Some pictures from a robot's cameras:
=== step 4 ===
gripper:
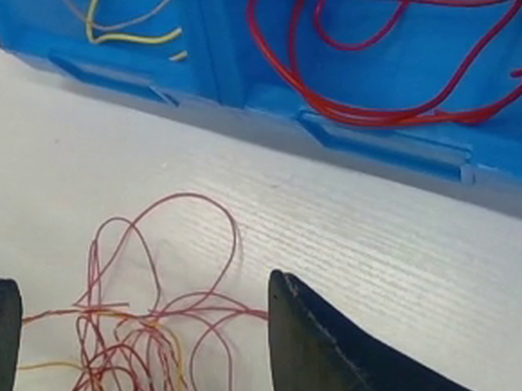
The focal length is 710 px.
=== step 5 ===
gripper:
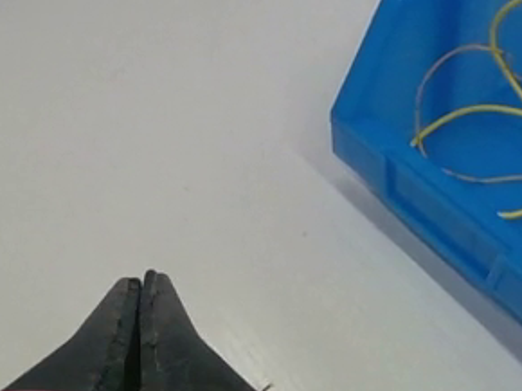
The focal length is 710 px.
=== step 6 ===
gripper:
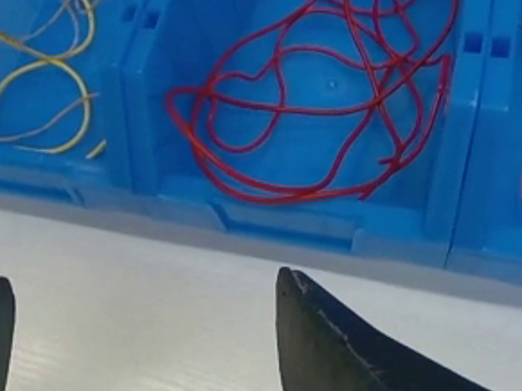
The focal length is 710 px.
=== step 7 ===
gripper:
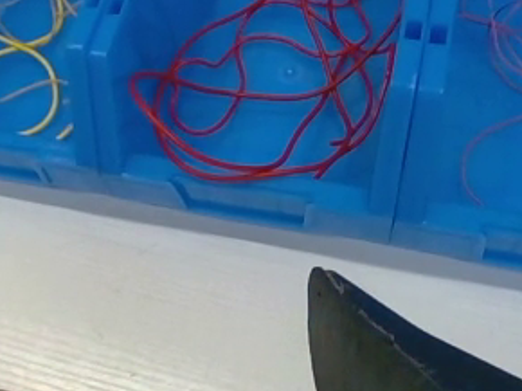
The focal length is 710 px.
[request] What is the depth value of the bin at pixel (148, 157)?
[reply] approximately 37.2 cm
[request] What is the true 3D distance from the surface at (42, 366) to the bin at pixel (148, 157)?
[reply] approximately 13.0 cm
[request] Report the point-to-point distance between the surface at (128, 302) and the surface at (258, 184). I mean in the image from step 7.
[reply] approximately 10.4 cm
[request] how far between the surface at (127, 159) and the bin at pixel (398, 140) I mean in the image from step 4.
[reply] approximately 17.1 cm
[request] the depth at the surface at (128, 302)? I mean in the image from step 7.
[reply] approximately 39.5 cm
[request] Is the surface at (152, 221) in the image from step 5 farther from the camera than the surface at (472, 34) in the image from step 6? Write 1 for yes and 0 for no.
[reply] 1
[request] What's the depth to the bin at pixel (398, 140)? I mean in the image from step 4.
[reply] approximately 30.2 cm
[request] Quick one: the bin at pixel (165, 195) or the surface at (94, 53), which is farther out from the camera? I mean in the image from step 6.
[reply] the surface at (94, 53)
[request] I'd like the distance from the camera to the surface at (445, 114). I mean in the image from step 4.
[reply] approximately 29.5 cm
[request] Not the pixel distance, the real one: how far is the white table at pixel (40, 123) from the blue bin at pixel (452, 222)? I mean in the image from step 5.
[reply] approximately 27.7 cm
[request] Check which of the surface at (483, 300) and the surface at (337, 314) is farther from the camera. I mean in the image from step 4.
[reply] the surface at (483, 300)
